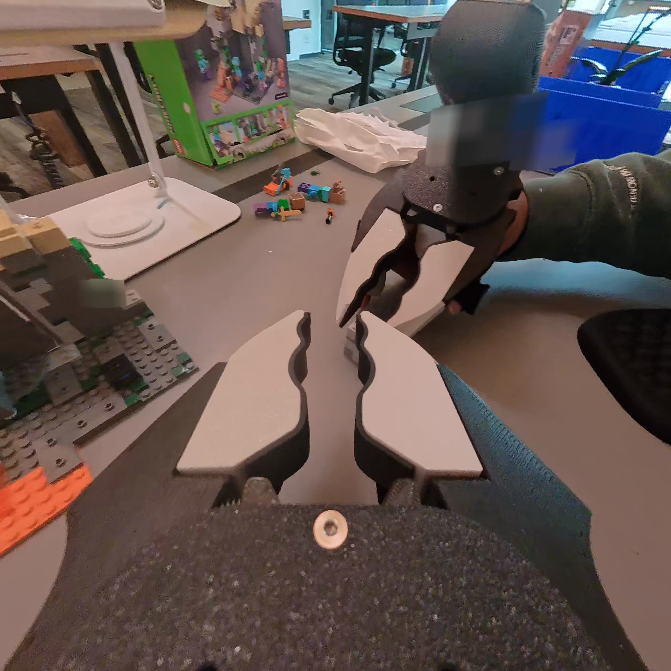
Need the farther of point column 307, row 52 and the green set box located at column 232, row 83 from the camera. point column 307, row 52
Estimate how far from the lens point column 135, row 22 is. ~22.4 centimetres
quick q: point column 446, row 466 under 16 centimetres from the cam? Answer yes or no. yes
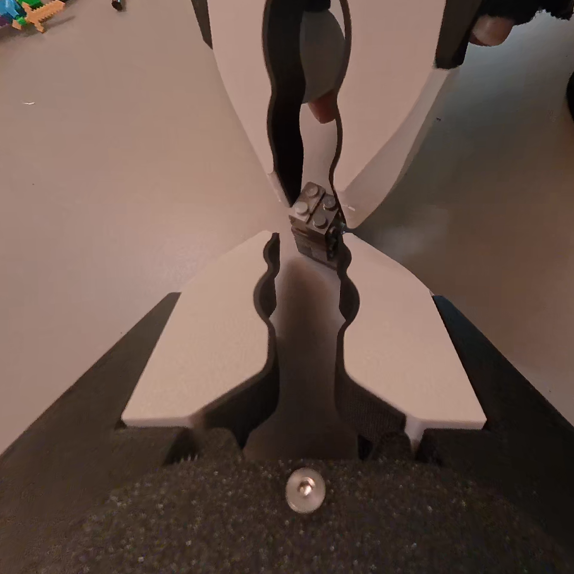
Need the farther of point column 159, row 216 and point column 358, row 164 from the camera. point column 159, row 216
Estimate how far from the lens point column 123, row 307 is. ~16.4 centimetres
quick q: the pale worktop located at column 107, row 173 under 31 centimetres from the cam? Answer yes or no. yes
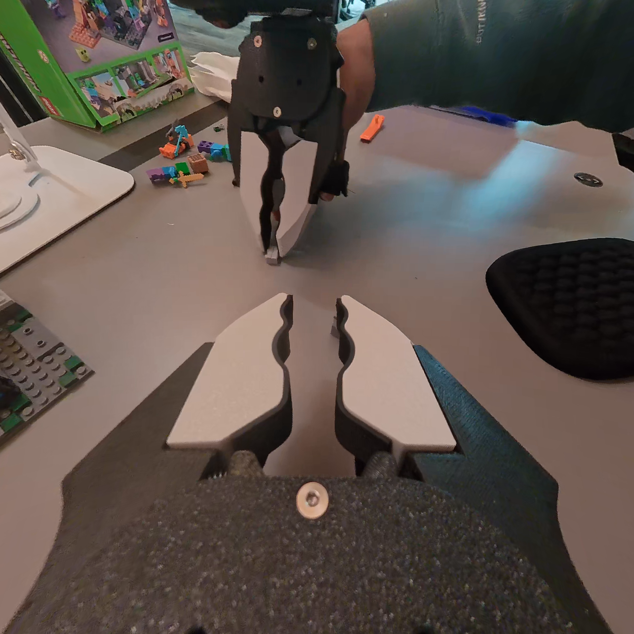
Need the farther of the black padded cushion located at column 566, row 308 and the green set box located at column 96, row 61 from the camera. the green set box
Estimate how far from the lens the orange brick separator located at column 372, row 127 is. ~39.2 centimetres
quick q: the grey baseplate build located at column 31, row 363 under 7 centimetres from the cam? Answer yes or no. no
